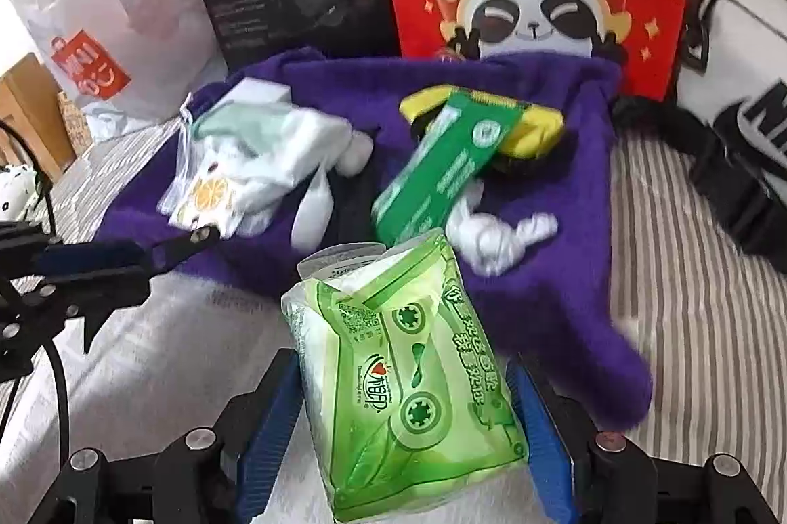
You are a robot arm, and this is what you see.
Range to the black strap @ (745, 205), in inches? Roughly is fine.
Depth: 8 inches.
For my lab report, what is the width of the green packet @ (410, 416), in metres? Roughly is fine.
Just about 0.05 metres.
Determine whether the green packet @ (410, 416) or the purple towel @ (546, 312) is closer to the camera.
the green packet
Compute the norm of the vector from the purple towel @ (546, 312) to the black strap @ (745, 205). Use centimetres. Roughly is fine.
Somewhere around 16 centimetres.
